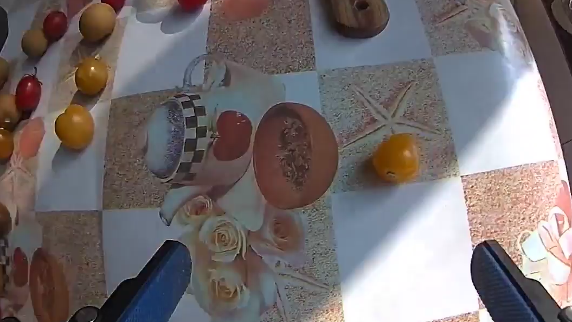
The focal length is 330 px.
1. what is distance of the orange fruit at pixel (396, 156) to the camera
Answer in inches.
about 6 inches
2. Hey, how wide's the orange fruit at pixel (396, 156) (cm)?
about 2 centimeters
